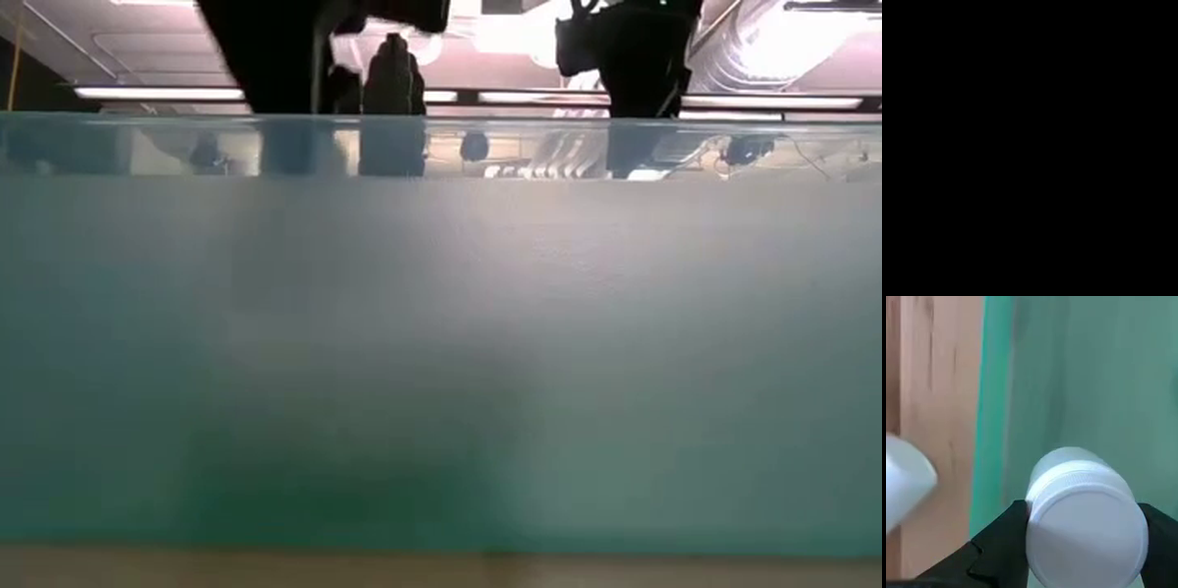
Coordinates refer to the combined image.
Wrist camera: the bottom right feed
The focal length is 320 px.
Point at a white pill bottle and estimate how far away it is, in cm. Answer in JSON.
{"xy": [1085, 526], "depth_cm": 9.1}
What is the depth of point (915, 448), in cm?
19.4
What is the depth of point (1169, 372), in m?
0.20
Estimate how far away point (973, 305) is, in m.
0.18
